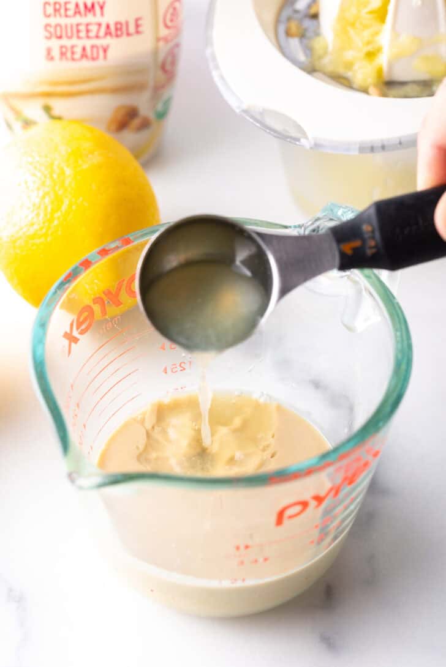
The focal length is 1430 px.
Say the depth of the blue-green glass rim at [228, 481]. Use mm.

Maybe 368 mm.

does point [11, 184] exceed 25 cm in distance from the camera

Yes

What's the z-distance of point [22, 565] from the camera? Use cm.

Looks like 44.4 cm.

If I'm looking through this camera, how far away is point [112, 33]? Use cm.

52.2 cm or so.

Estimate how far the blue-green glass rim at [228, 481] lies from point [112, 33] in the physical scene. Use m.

They're about 0.217 m apart.

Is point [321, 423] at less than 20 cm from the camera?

No

